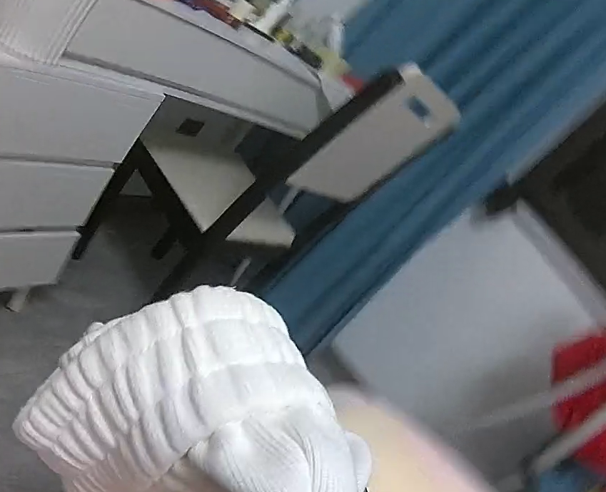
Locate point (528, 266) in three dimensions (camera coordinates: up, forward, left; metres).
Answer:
(-0.042, 1.593, -0.706)

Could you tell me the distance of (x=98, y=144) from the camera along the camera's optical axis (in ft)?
3.117

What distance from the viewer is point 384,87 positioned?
3.286ft

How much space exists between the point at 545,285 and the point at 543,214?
0.787ft

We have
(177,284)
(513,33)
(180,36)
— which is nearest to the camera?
(180,36)

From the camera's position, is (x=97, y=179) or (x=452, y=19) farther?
(x=452, y=19)

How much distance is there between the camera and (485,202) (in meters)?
1.655

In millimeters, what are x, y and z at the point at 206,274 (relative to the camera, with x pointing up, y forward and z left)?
(-92, 1804, 325)

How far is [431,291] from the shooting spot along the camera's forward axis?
5.702 feet

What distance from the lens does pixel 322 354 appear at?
188.6 centimetres

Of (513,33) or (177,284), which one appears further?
(513,33)

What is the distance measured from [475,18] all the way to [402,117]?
2.657 feet

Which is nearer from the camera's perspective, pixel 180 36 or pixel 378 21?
pixel 180 36

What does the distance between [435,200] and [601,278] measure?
0.597m

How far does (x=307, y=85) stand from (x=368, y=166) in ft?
0.792

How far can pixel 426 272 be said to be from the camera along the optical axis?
174.8 cm

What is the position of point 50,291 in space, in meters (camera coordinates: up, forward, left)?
(-0.090, 1.290, 0.658)

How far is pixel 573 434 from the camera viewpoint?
39.69 inches

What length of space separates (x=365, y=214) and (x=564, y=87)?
2.483 ft

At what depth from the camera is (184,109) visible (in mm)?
1624

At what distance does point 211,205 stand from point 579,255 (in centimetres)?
113.5

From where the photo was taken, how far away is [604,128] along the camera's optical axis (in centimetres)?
155.4

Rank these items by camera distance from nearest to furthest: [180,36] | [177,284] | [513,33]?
[180,36] → [177,284] → [513,33]
